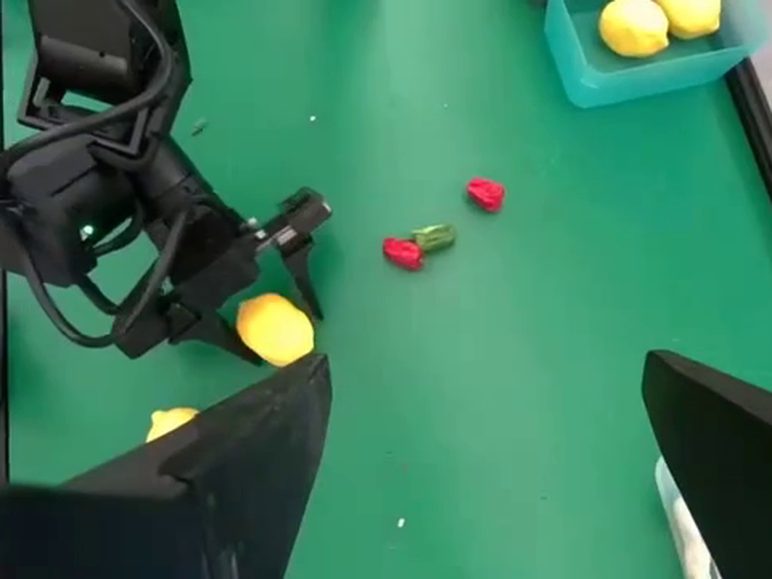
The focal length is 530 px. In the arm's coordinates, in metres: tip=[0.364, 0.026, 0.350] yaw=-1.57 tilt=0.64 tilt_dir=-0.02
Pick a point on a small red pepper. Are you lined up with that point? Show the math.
Small red pepper: pixel (486, 192)
Where the gripper would land if lowered straight down: (436, 425)
Error right in the picture ≈ 0.045 m
Error up in the picture ≈ 0.208 m
Picture right, in the arm's axes = (cos(yaw), sin(yaw)) = (cos(-1.57), sin(-1.57)) = (0.001, -1.000)
Picture up, in the arm's axes = (-sin(yaw), cos(yaw)) = (1.000, 0.001)
Move = error right × picture right + error up × picture up = 0.045 × (0.001, -1.000) + 0.208 × (1.000, 0.001) = (0.208, -0.045) m
Goal = tip + move = (0.364, 0.026) + (0.208, -0.045) = (0.572, -0.019) m
Length of the move = √(0.208² + (-0.045)²) = 0.213 m
Lined up (within 0.02 m)? 0.213 ≥ 0.02, so no
